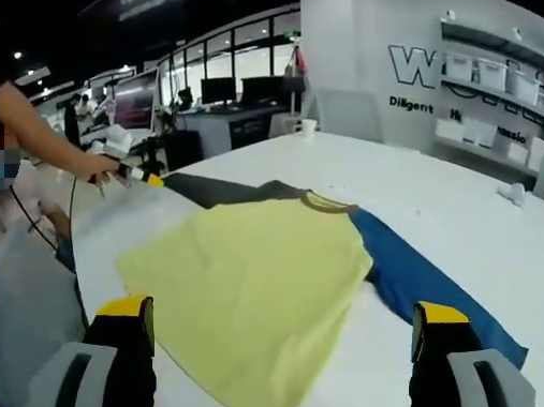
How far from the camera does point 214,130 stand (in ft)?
7.70

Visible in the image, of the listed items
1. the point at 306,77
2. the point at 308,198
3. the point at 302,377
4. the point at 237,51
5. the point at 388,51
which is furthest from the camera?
the point at 237,51

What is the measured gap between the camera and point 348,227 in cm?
40.4

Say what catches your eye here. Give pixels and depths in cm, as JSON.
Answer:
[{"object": "blue sleeve", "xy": [427, 290], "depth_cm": 25.5}, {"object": "yellow T-shirt", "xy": [254, 285], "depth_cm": 29.8}, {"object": "white table", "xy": [438, 199], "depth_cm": 48.8}]

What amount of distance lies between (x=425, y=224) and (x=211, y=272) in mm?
423

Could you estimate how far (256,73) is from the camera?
3751mm

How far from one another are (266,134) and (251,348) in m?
2.55

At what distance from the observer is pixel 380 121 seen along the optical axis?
1280 mm

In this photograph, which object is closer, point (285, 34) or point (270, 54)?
point (285, 34)

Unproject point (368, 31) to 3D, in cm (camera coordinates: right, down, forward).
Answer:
(111.2, -201.3, 190.3)

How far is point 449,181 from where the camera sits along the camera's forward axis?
0.59 meters

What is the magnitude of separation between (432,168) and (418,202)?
0.35 m

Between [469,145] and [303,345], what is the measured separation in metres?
2.09

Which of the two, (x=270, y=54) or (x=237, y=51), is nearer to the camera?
(x=270, y=54)

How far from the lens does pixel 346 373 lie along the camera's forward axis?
17.9cm

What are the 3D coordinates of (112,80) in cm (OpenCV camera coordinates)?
(-458.1, -345.0, 454.3)

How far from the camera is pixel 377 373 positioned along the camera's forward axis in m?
0.17

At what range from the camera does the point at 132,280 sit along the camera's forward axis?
0.977 feet
